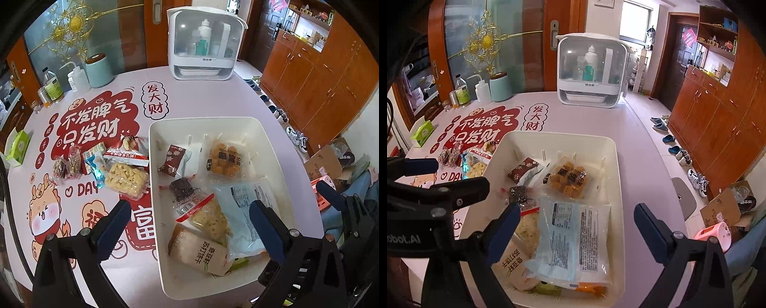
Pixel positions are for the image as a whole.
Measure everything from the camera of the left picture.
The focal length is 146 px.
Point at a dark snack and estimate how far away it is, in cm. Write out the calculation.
Position in the image: (181, 187)
Edge pixels: (176, 179), (186, 197)
Apparent size = √((186 - 176)² + (197 - 179)²) = 21 px
True size ≈ 4.0 cm
Depth = focal length × true size / apparent size = 146 × 4.0 / 21 = 27.8 cm
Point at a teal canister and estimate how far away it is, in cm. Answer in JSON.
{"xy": [98, 71], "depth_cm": 40.4}
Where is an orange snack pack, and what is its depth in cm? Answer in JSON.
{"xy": [224, 161], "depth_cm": 28.6}
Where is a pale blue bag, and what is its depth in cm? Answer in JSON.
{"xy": [244, 213], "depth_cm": 22.4}
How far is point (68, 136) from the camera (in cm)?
34.2
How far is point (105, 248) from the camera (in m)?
0.064
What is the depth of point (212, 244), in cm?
22.5
